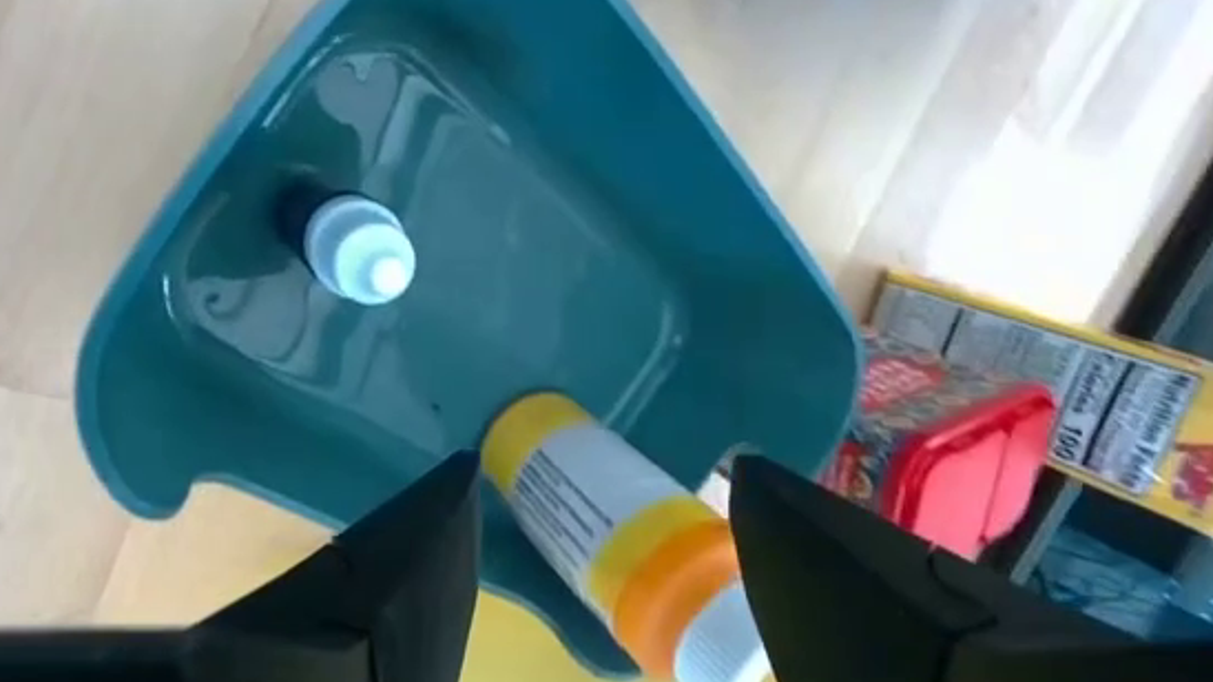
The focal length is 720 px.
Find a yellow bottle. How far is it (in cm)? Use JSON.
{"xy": [605, 532], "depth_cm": 15.5}
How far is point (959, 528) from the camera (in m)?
0.188
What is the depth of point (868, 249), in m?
0.258
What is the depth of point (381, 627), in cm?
6.1
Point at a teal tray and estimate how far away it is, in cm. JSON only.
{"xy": [505, 257], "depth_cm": 18.1}
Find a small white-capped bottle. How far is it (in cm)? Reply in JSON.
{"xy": [359, 251], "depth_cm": 11.7}
